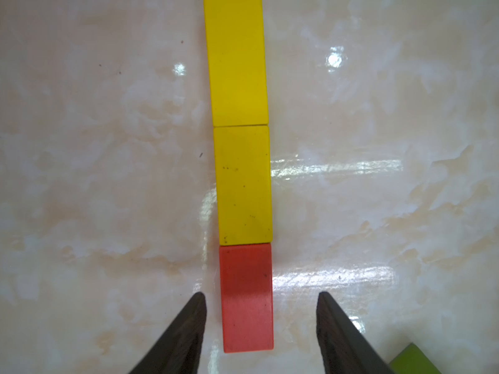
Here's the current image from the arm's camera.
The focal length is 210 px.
Question: Which horizontal and vertical shift centers the end effector on the yellow block located at (243, 166)?
A. left 1 cm, then up 4 cm
B. left 1 cm, then down 4 cm
Answer: A

Question: Looking at the image, is the red block located at (245, 261) situated on the gripper's left or right?
A. right
B. left
Answer: B

Question: Along the approach vector, what's the offset from the TCP to the yellow block located at (243, 166)?
A. 7 cm
B. 10 cm
C. 4 cm
D. 3 cm
Answer: C

Question: What's the forward offset of the red block located at (245, 261) from the fingertips along the tool axis?
Answer: 2 cm

